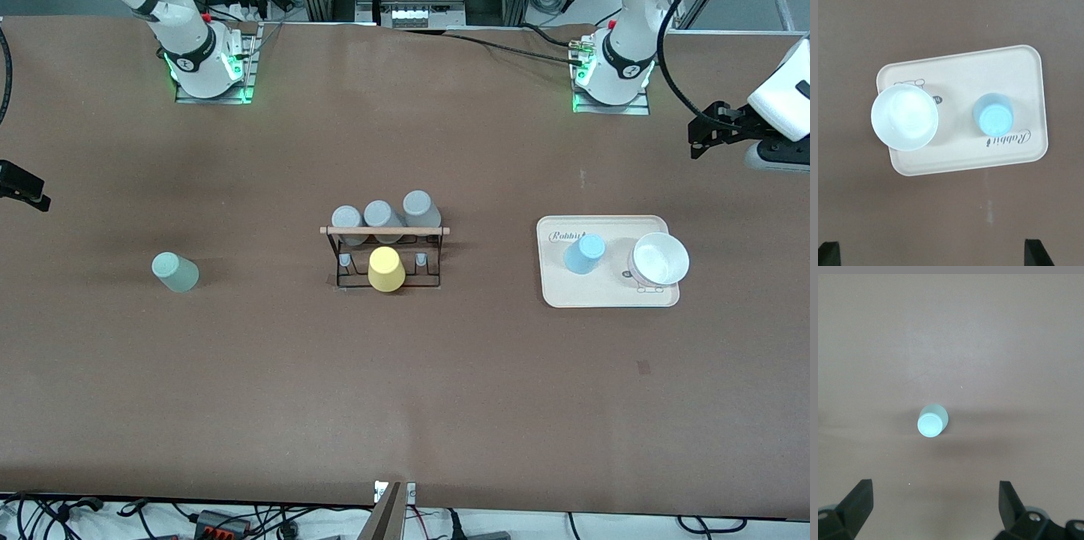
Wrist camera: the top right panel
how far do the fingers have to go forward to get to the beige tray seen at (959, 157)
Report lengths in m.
The axial distance from the jaws to the beige tray seen at (959, 157) is 0.445 m.
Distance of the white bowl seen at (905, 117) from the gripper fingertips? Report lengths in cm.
Right now, the white bowl seen at (905, 117) is 43.3 cm from the gripper tips.
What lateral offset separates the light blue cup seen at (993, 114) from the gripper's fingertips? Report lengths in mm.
The lateral offset of the light blue cup seen at (993, 114) from the gripper fingertips is 75 mm to the right.
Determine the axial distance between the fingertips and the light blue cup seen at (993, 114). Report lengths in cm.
The forward distance from the fingertips along the tool axis to the light blue cup seen at (993, 114) is 34.5 cm.
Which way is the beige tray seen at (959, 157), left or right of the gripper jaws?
The beige tray seen at (959, 157) is positioned to the gripper's right.
